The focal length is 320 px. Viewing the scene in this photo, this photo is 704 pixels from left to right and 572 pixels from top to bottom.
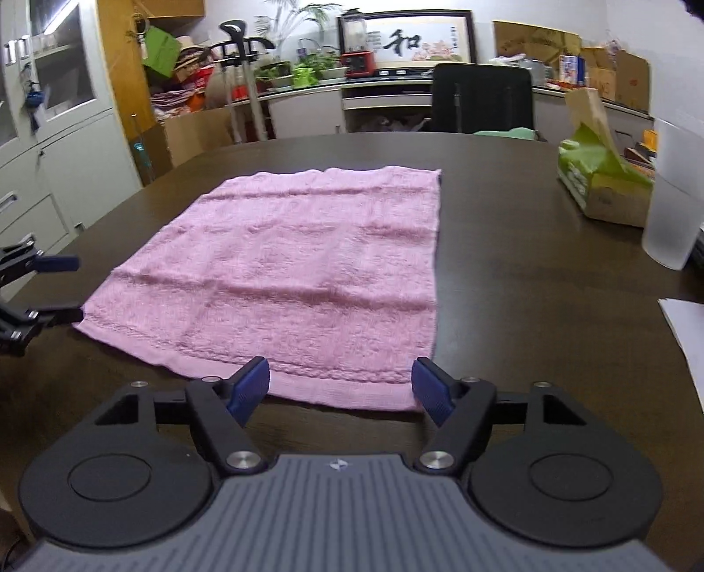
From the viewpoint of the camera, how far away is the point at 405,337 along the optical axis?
188 millimetres

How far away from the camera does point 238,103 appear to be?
1.561 meters

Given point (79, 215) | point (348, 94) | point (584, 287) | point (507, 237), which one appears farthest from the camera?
point (348, 94)

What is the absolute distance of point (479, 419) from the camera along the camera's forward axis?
7.4 cm

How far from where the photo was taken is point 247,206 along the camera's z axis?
37.2 centimetres

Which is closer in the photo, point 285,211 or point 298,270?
point 298,270

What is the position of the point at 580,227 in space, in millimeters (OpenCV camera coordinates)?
(239, -62, 262)

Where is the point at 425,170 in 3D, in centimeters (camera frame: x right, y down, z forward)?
(10.6, -15.3, 39.6)

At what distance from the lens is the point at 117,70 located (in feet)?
3.950

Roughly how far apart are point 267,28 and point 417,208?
2.048m

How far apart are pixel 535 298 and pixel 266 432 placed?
0.622ft

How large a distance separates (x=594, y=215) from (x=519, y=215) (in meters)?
0.093

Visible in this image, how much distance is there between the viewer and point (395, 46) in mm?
1608

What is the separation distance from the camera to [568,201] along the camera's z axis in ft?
1.000

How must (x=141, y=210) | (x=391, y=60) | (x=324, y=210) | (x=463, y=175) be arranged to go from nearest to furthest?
(x=324, y=210)
(x=463, y=175)
(x=141, y=210)
(x=391, y=60)

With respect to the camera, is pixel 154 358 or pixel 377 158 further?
pixel 377 158

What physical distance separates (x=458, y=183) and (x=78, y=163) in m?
1.335

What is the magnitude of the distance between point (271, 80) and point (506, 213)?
175.2 cm

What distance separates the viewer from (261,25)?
1.637 meters

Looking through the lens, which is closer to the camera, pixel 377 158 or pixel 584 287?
pixel 584 287

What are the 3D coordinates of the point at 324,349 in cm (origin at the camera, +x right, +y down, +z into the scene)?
(-1.1, 3.5, 18.9)

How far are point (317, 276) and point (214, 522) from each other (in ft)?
0.675

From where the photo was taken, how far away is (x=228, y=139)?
1.761m
